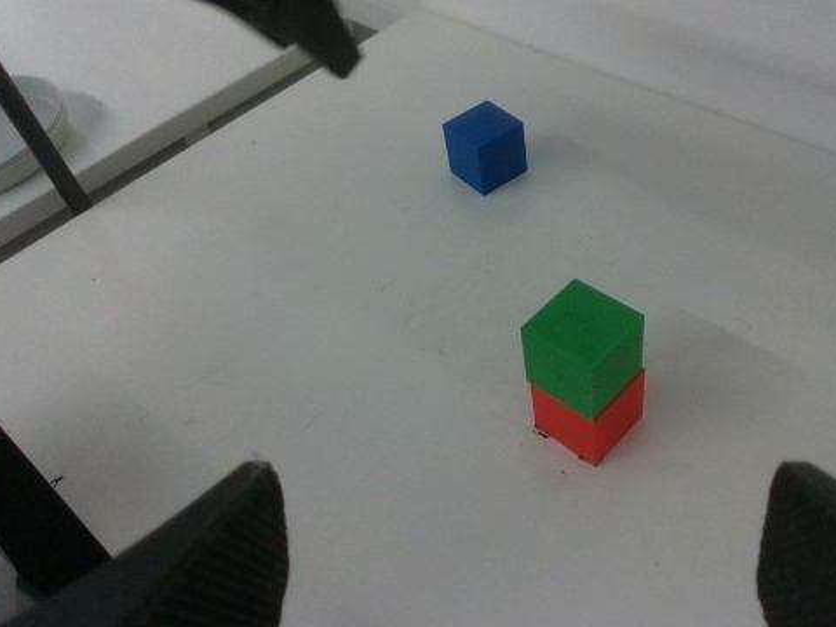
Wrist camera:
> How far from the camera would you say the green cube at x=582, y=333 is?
Approximately 43.5 cm
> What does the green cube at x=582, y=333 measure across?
Approximately 6.6 cm
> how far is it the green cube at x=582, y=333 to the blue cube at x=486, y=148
Approximately 27.1 cm
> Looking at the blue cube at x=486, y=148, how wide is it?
Approximately 7.5 cm
